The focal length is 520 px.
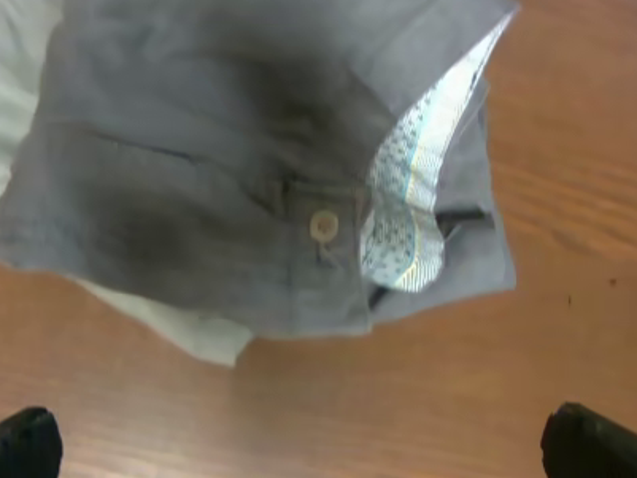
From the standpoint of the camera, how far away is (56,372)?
284 millimetres

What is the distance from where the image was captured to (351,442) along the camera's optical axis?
30.8 centimetres

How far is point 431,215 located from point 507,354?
11.6 centimetres

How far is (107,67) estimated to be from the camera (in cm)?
22.6

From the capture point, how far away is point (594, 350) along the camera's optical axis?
35.4cm

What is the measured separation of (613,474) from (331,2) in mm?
255

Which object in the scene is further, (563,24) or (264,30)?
(563,24)

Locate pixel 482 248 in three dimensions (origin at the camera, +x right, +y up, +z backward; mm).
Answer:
(92, -5, -292)

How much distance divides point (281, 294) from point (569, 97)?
0.984 feet

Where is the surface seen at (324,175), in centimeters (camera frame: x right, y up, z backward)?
(0.3, 2.9, -23.8)

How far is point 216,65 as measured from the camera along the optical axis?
0.255 m

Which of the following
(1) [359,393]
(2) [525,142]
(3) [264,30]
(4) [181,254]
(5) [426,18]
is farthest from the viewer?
(2) [525,142]

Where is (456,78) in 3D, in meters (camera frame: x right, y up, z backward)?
(0.082, 0.095, -0.310)

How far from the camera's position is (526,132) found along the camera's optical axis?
0.381 metres

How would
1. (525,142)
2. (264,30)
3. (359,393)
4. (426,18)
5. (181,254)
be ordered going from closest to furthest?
1. (181,254)
2. (264,30)
3. (426,18)
4. (359,393)
5. (525,142)

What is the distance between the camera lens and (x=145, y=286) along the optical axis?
8.07 inches

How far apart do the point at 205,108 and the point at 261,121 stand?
0.029m

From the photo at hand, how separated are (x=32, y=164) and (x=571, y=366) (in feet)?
1.110

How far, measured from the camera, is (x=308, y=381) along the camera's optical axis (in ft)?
1.020

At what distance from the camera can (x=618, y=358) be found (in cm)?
35.6

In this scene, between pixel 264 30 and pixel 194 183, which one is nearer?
pixel 194 183

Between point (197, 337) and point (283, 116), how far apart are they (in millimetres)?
123
